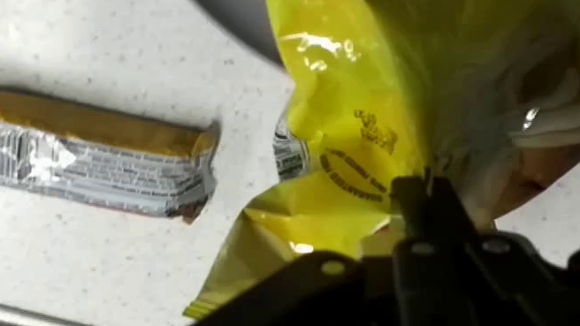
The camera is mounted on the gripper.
What is the distance between the camera and the yellow potato chip bag seen at (344, 34) (centimeters)? Answer in a sentence.
The depth at the yellow potato chip bag seen at (344, 34) is 15.5 cm.
How far away from the viewer does pixel (180, 274) sit (centimeters)? Answer in a sentence.
The image puts pixel (180, 274) at a depth of 34.9 cm.
What's the 3D distance pixel (163, 87) to the yellow potato chip bag seen at (344, 34) (centimeters)? Answer in a sentence.
Measured in 3D, the distance from pixel (163, 87) to the yellow potato chip bag seen at (344, 34) is 14.8 cm.
depth of pixel (540, 98)
Report lengths in centimeters. Answer in a sentence.
The camera sees pixel (540, 98) at a depth of 15.9 cm.
Note to self: check how much farther pixel (163, 87) is from the camera than pixel (574, 23). Report lengths in centimeters. Answer in a sentence.
The distance from the camera to pixel (163, 87) minus the distance to pixel (574, 23) comes out to 13.6 cm.
hey which is further back, pixel (64, 300) or pixel (505, 66)
Answer in a sentence.
In terms of distance to the camera, between pixel (64, 300) and pixel (505, 66) the larger belongs to pixel (64, 300).
